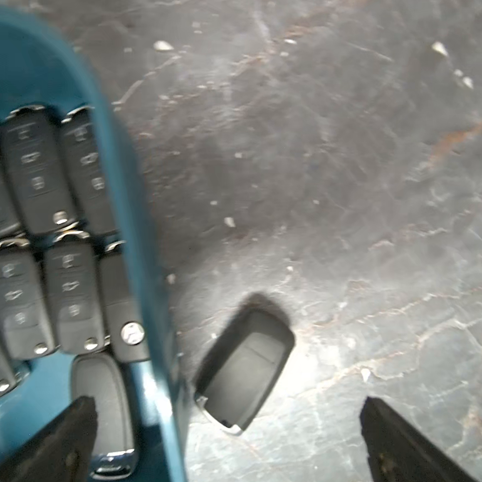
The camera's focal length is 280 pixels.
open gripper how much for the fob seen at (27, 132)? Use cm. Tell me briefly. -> Width-wise, the fob seen at (27, 132) comes in at 3.1 centimetres.
